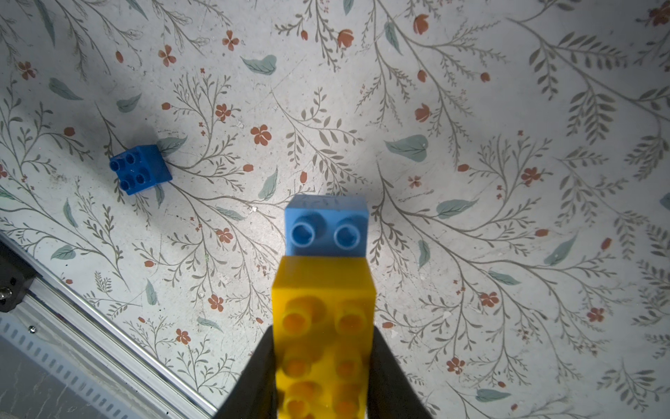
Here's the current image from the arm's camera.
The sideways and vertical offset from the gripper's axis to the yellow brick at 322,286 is 0 centimeters left and 3 centimeters up.
